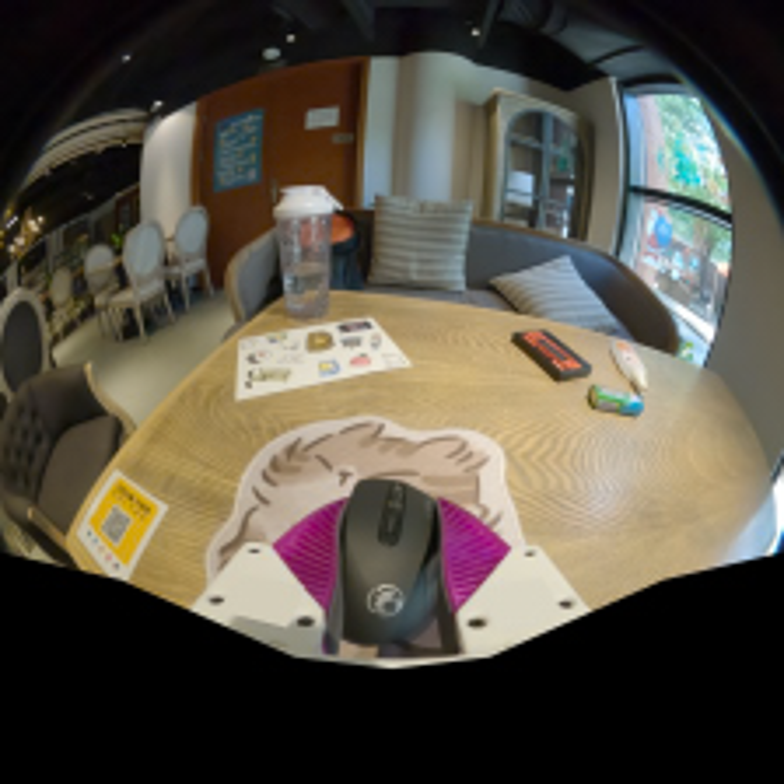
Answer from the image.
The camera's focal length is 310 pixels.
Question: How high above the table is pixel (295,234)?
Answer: 151 mm.

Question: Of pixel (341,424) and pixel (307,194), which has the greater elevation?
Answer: Pixel (307,194).

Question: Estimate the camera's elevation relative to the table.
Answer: 214 mm.

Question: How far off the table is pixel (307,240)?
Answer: 139 mm.

